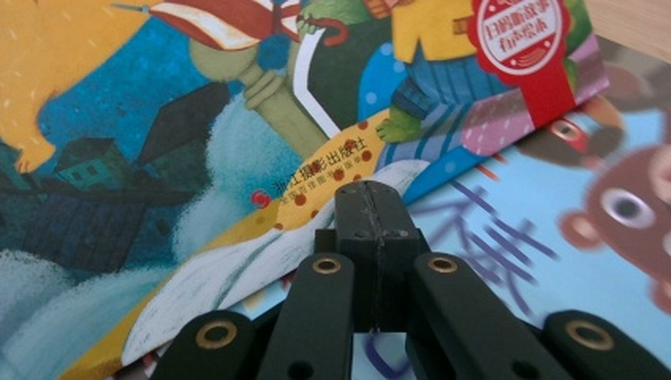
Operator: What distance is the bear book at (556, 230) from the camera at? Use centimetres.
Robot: Approximately 10.4 cm
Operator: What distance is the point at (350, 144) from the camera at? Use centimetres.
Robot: Approximately 9.9 cm
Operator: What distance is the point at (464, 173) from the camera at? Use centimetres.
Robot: Approximately 11.9 cm
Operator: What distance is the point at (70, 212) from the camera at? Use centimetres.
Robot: Approximately 10.2 cm
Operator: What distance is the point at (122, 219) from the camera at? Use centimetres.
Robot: Approximately 9.9 cm
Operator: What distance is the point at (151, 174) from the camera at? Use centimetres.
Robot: Approximately 9.1 cm
